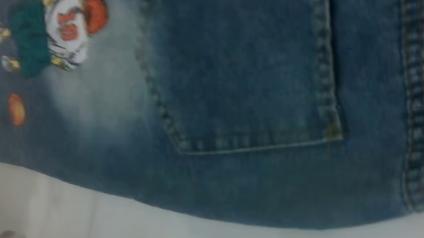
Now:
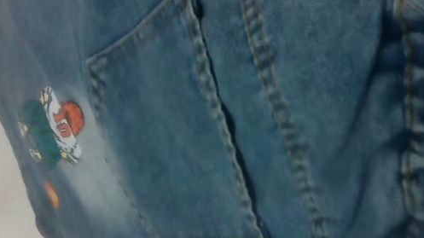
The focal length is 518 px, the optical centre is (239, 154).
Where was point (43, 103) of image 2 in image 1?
[47, 3]
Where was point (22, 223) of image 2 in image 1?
out of view
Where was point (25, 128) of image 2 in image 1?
[5, 33]
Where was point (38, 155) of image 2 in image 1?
[15, 63]
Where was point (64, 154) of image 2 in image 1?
[56, 61]
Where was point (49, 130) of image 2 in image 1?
[43, 34]
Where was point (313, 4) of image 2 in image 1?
out of view
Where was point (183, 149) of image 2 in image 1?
[254, 39]
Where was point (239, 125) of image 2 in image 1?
[345, 7]
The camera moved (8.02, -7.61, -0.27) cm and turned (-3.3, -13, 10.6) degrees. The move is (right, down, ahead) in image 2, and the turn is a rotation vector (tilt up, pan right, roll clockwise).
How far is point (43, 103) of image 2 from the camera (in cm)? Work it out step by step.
Match in image 1: (47, 3)
Lens distortion: small
Without the rotation = (47, 3) rotated by (3.3, 13, -10.6) degrees = (144, 6)
Parallax in x = 144 - 43 = 101 px
Pixels from centre = 144 - 239 = -95 px
Depth = (focal length * move right - pixels from centre * move ahead) / parallax = (518 * 8.02 - (-95) * (-0.27)) / 101 = (4154.36 - 25.65) / 101 = 4128.71 / 101 = 40.9 cm
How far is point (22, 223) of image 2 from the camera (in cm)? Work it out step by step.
Match in image 1: out of view, so can't triangulate
Estimated depth: about 62.3 cm
